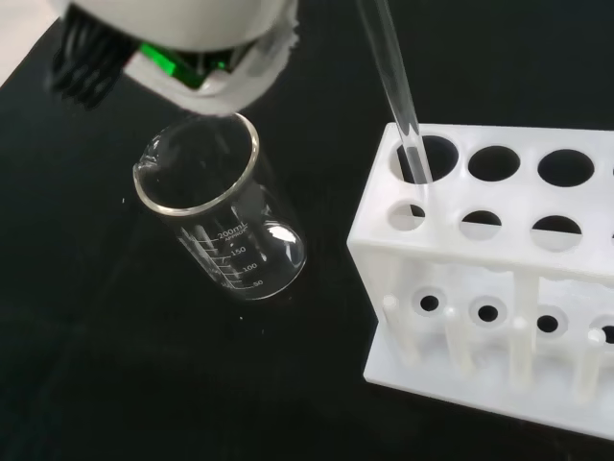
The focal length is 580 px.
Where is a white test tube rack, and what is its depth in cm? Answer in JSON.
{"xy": [499, 260], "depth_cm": 22.8}
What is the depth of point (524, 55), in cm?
40.3
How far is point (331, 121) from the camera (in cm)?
42.2
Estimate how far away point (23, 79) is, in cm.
57.3
